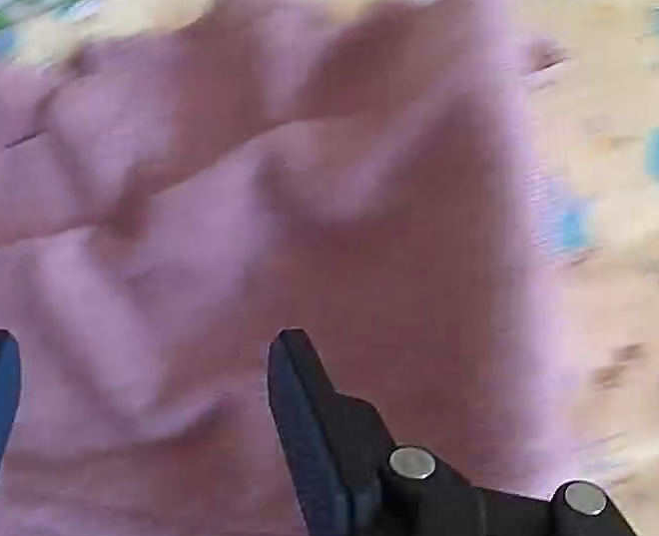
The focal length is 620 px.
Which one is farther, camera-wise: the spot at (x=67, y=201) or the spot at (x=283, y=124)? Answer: The spot at (x=67, y=201)
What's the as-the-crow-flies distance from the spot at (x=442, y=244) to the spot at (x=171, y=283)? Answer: 11.4cm
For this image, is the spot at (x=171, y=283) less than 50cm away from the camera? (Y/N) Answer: Y
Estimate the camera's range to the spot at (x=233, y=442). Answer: 21.8cm
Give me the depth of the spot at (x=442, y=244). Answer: 20.5cm
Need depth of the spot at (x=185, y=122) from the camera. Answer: 26.2cm
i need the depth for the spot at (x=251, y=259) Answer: 23.7cm
